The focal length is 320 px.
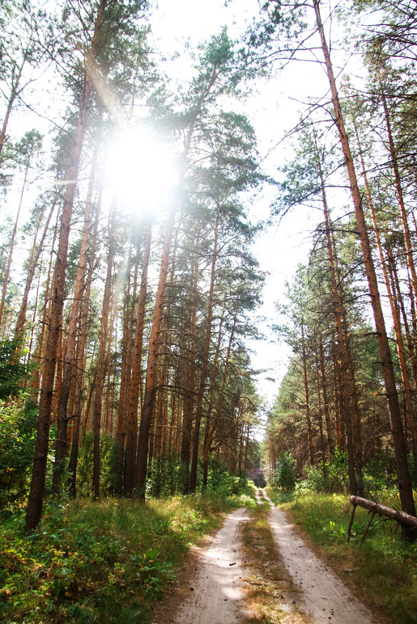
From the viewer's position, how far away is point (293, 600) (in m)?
4.85

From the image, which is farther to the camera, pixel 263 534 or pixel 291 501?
pixel 291 501

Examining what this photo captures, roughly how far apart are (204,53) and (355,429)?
58.5 ft

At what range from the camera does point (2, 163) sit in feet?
40.1

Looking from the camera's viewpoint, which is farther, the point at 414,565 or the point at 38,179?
the point at 38,179

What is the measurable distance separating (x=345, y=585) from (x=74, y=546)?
450cm

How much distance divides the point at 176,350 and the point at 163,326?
201 centimetres

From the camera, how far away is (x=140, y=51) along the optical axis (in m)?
7.35

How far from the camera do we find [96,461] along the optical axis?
476 inches

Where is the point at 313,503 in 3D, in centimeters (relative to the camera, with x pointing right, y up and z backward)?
(426, -777, -1305)

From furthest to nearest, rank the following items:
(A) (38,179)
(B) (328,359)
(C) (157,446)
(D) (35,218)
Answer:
(C) (157,446), (D) (35,218), (B) (328,359), (A) (38,179)

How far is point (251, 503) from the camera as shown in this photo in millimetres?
19101

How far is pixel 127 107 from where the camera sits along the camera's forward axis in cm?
1172

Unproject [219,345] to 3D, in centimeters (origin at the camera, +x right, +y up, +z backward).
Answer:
(54, -172, -1650)

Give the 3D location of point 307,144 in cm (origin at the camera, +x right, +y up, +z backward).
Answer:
(373, 635, -1208)

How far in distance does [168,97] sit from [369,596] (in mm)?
13253

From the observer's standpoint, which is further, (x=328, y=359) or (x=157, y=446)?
(x=157, y=446)

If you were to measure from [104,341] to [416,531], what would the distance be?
35.9 ft

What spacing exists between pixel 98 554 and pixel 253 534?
5899mm

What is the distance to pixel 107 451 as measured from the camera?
17929mm

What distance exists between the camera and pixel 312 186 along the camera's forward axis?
8282mm

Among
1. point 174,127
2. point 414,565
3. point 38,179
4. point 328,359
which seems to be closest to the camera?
point 414,565

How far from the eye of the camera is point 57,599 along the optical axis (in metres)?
3.79
